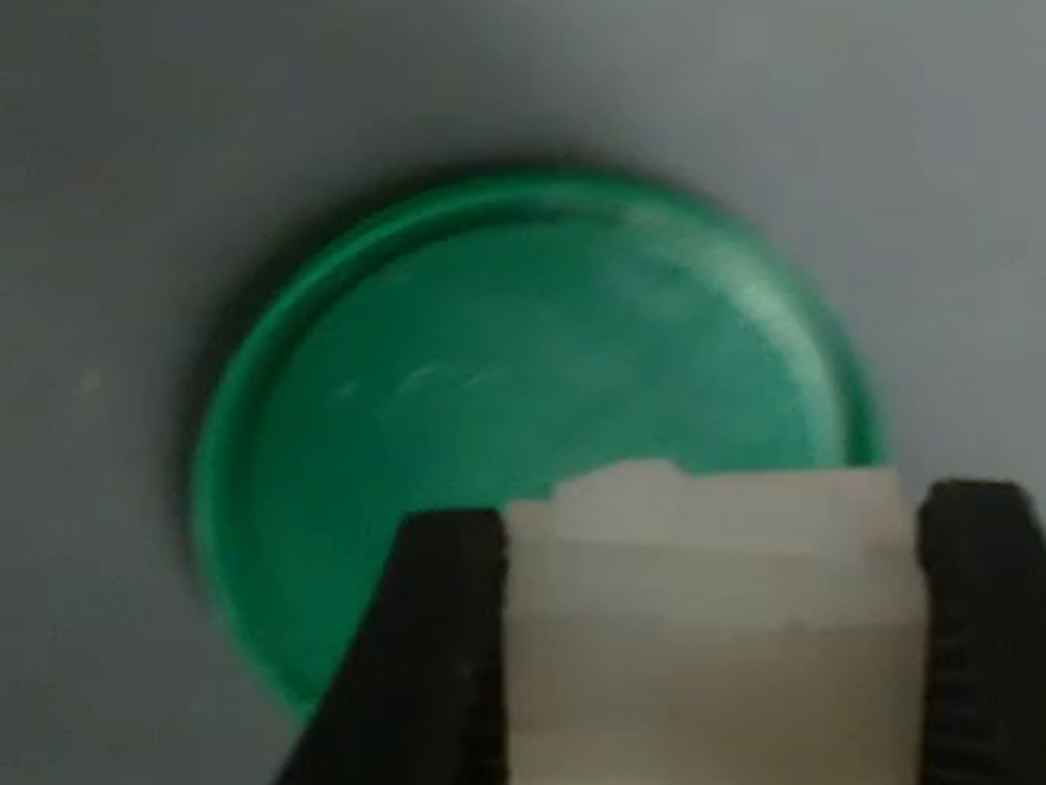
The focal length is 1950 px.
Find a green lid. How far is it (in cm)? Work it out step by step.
Position in the image: (519, 416)
Endpoints: (187, 519), (778, 257)
Span in pixels = sqrt((778 - 187)**2 + (519 - 257)**2) = 646 px
Actual span ~ 7.8 cm
Depth = focal length * actual span / span in pixels = 1950 * 7.8 / 646 = 23.5 cm
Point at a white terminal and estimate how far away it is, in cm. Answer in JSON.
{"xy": [703, 641], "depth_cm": 11.1}
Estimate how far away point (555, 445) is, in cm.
24.2
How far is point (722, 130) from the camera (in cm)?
23.5
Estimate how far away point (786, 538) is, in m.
0.12
